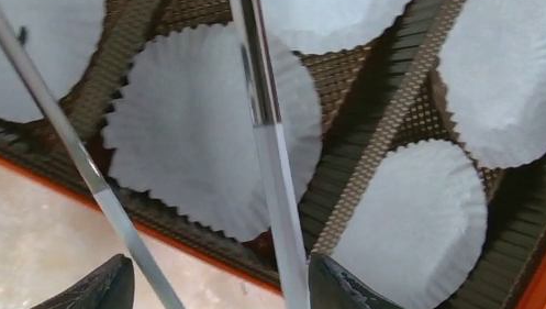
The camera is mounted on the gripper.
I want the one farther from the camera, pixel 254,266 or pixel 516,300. pixel 516,300
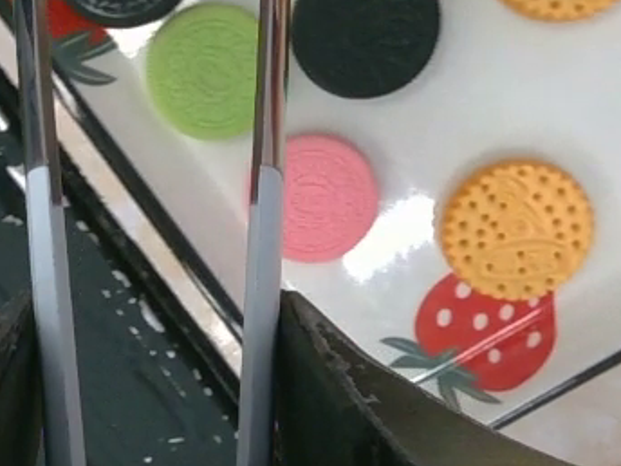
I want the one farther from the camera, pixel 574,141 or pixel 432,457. pixel 574,141
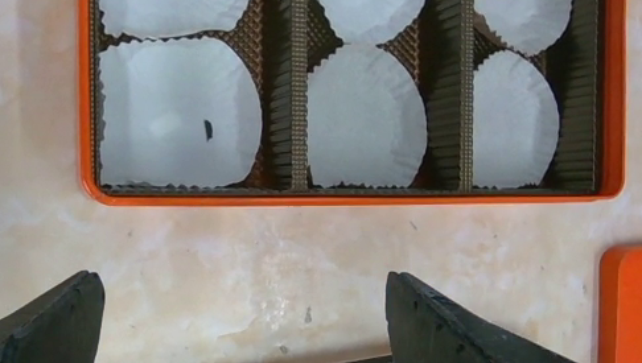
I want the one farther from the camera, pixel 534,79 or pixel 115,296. pixel 534,79
